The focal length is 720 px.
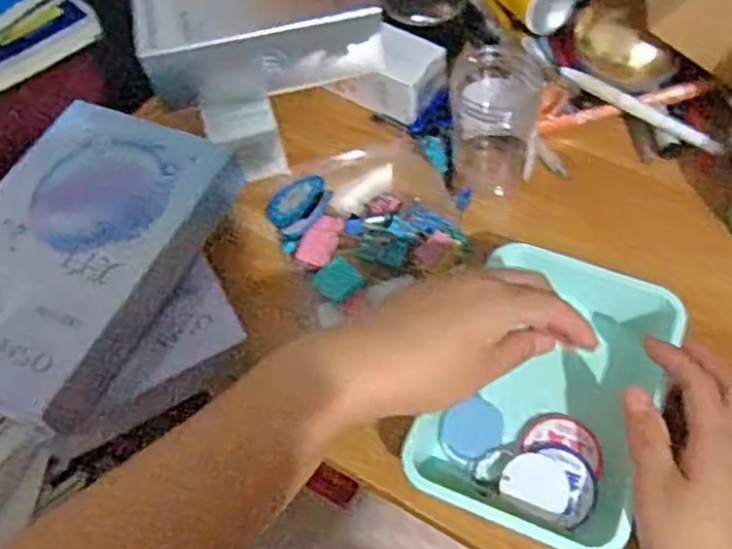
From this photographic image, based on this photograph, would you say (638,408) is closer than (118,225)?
Yes

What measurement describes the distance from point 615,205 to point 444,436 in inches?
9.47

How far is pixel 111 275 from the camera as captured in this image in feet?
1.48

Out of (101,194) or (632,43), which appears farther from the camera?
(632,43)

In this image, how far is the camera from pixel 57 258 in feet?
1.51

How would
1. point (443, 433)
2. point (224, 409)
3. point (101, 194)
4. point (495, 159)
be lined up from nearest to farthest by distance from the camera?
point (224, 409), point (443, 433), point (101, 194), point (495, 159)

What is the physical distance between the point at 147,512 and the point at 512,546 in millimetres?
196

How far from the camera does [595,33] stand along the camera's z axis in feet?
1.83

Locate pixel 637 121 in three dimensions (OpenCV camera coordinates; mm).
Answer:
(215, -122, 548)

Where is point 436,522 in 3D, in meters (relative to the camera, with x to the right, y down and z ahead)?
(0.042, 0.147, 0.428)

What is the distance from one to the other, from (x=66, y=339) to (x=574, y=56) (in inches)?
16.66

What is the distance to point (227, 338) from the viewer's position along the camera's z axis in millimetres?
474

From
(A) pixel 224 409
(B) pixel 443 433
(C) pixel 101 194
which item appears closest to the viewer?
(A) pixel 224 409

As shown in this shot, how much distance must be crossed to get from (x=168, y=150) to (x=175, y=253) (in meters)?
0.07

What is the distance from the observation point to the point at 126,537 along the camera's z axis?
1.143 feet

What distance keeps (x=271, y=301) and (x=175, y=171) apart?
0.12 metres

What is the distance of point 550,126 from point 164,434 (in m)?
0.37

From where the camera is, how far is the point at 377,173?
61.4 cm

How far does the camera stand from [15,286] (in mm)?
450

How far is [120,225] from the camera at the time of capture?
47.1 cm

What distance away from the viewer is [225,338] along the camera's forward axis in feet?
1.56

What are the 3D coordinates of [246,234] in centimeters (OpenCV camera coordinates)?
(-8.7, -3.0, 54.6)

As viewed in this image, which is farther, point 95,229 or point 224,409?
point 95,229
